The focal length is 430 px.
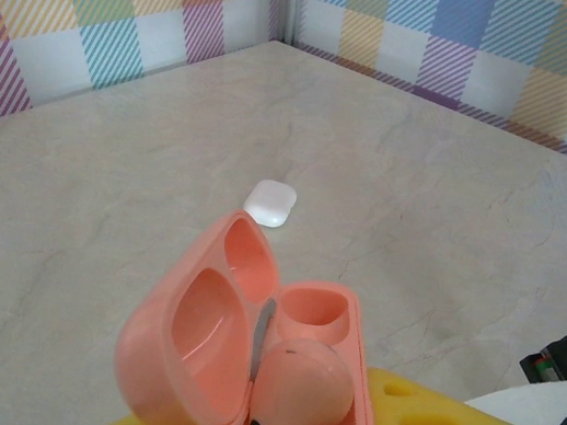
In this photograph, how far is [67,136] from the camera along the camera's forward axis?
52.5 centimetres

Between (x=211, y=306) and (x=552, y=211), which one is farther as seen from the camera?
(x=552, y=211)

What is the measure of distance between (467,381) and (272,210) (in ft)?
0.73

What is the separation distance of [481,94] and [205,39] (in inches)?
18.91

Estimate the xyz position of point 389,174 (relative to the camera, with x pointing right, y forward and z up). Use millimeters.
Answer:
(127, 515, 45)

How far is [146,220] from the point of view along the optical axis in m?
0.42

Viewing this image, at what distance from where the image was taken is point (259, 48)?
82.1 cm

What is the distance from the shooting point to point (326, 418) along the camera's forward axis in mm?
62

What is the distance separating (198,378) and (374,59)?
840 mm

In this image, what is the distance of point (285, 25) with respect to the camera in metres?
0.89

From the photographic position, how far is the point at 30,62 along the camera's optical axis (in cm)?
56.3

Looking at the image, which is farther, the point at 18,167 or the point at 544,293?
the point at 18,167

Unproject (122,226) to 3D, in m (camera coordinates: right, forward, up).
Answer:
(-0.151, 0.408, -0.013)

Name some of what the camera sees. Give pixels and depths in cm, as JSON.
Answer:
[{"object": "open pink charging case", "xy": [191, 342], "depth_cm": 6.6}]

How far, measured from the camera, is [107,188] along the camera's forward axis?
0.45 m

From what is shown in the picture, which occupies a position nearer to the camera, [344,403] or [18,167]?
[344,403]

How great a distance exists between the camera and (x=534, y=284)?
15.33 inches

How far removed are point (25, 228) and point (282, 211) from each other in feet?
0.77
